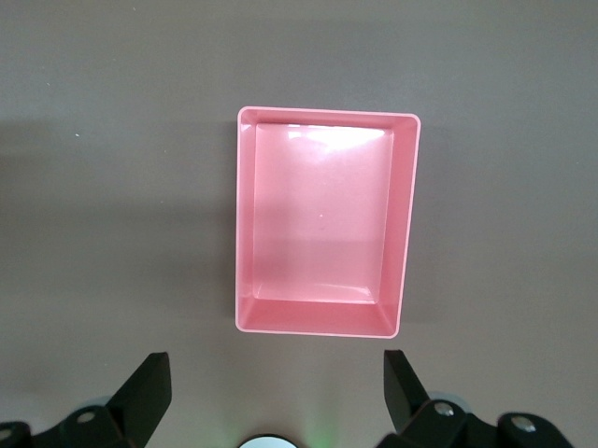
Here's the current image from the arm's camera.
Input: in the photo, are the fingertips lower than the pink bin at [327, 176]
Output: Yes.
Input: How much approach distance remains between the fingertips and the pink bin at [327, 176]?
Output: About 0.435 meters, forward only.
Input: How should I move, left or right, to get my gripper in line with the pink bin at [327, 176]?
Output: Pretty sure it's right.
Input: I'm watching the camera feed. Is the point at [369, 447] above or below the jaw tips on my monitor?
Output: The point at [369, 447] appears below the jaw tips in the image.
